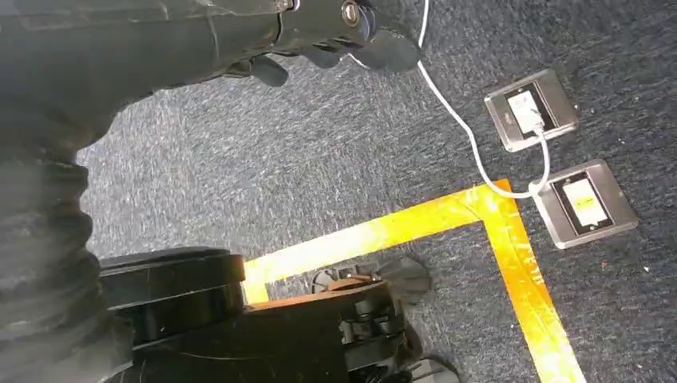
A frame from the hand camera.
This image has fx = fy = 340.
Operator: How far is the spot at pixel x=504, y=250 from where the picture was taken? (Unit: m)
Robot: About 0.575 metres
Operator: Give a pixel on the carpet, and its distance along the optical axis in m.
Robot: x=320, y=144, 0.742 metres
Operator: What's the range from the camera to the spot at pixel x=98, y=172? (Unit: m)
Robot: About 1.050 metres
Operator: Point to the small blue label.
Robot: Not in view
